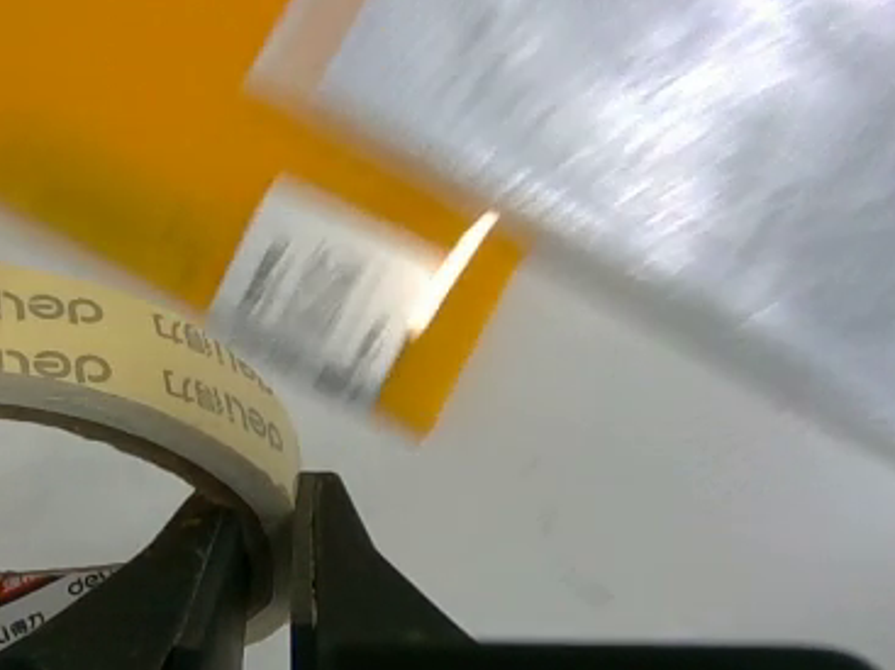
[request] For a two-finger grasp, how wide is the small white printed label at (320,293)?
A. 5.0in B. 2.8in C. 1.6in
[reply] B
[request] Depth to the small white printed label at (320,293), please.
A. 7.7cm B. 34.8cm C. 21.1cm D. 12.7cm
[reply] B
